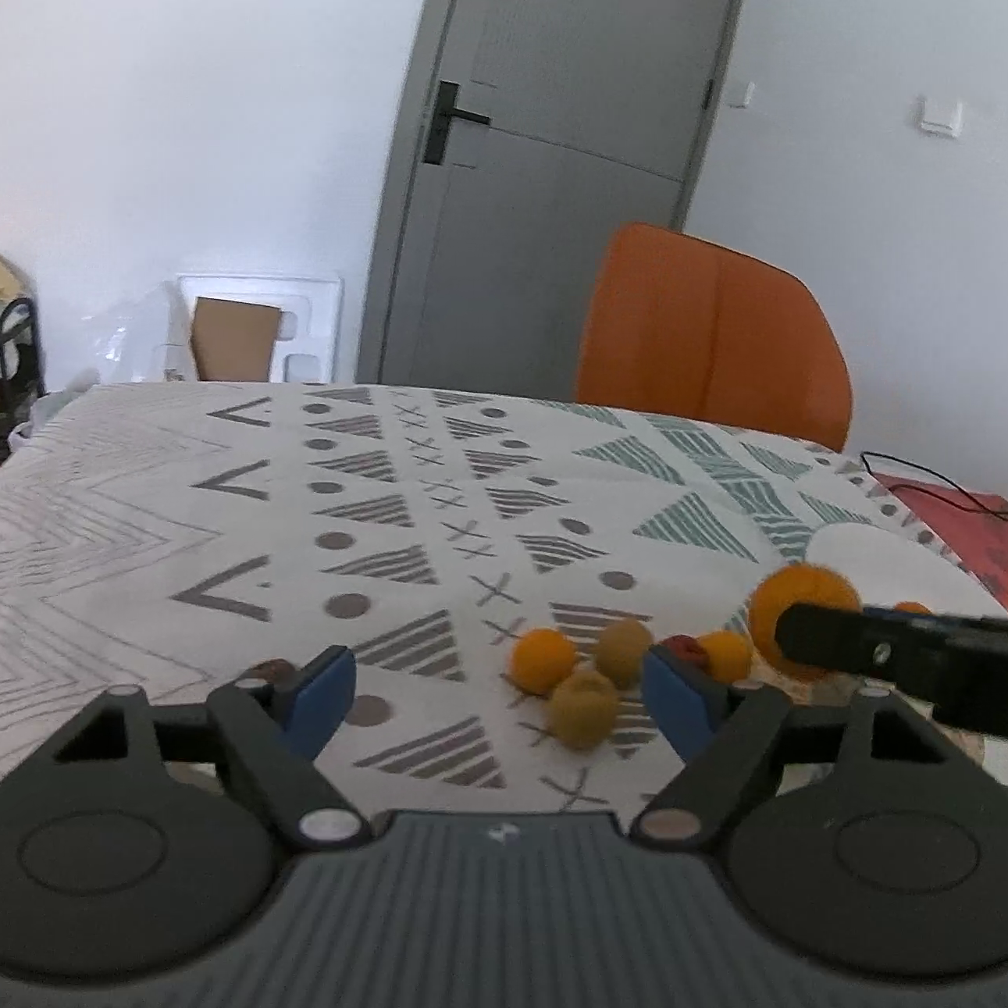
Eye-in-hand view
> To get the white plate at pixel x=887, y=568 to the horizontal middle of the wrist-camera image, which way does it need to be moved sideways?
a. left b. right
a.
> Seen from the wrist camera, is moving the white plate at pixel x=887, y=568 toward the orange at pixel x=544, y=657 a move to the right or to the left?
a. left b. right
a.
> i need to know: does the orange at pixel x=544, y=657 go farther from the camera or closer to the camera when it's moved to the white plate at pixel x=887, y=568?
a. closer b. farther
b.
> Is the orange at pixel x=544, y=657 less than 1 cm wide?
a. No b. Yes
a.
